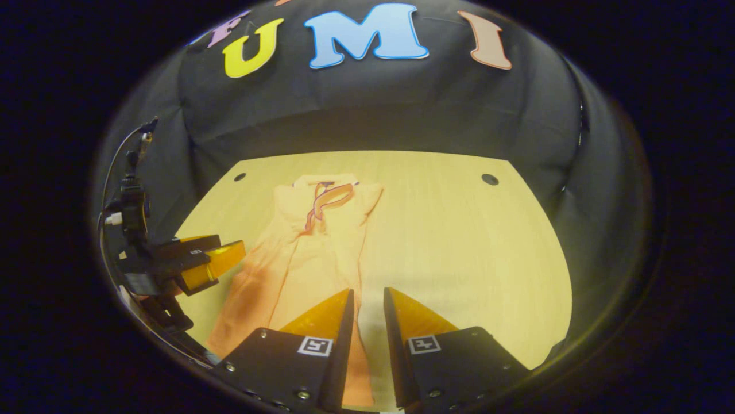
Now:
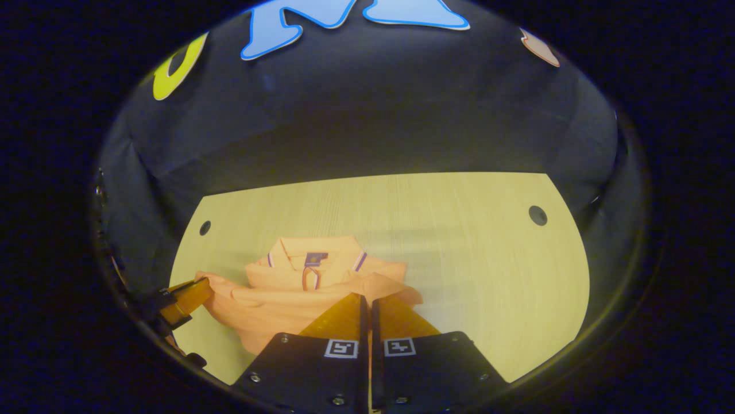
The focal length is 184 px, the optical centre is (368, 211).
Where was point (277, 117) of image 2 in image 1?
[317, 106]
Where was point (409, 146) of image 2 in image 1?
[394, 131]
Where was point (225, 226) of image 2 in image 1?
[260, 174]
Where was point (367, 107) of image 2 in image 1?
[370, 106]
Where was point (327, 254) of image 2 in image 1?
[334, 182]
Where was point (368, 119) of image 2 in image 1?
[370, 113]
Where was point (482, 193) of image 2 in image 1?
[442, 163]
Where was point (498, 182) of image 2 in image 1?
[458, 159]
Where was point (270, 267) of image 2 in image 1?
[293, 187]
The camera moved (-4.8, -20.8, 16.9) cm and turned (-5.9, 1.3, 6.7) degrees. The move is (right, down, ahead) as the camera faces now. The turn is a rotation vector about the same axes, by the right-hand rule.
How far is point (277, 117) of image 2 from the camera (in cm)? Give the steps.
Match in image 1: (317, 106)
Lens distortion: too large to triangulate
Depth: about 28.5 cm
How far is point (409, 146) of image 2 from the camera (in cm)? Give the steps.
Match in image 1: (394, 131)
Lens distortion: too large to triangulate
Depth: about 34.3 cm
